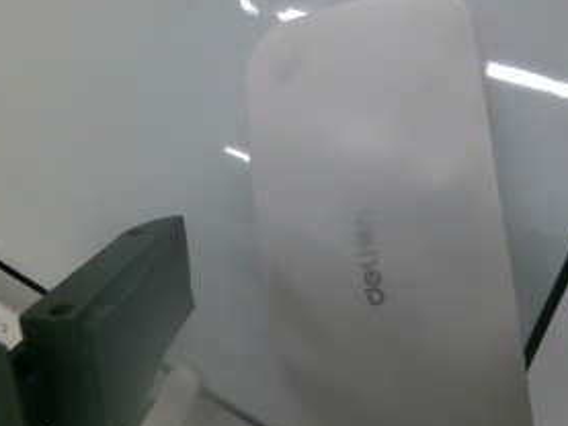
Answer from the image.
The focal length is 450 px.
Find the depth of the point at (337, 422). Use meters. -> 0.122
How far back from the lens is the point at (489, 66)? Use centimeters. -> 11.6
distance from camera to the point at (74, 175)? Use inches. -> 7.0
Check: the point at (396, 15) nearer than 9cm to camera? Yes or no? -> no
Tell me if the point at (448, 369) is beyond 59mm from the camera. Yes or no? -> yes
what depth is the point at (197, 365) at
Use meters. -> 0.158
